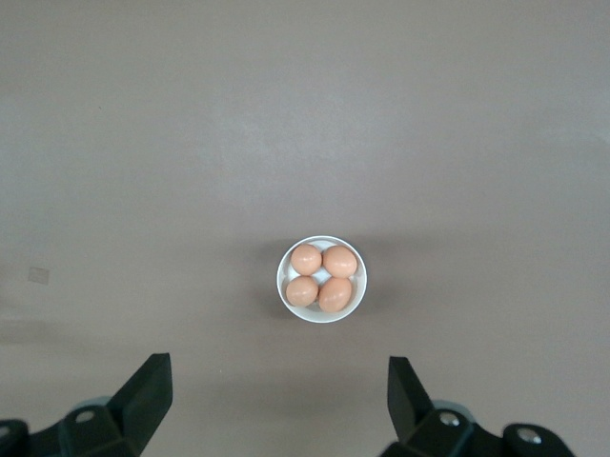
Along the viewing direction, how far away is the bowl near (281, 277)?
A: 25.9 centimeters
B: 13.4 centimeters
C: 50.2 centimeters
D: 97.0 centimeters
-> C
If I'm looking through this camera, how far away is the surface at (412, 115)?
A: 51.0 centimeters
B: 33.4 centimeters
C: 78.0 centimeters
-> A
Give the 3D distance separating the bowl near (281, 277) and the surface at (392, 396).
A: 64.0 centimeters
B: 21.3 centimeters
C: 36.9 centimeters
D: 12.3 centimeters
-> C
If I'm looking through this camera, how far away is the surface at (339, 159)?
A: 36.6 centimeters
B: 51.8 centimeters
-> B
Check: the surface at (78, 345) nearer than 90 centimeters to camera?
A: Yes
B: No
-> A
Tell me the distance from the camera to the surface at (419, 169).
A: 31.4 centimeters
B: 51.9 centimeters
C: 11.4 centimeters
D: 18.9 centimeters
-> B
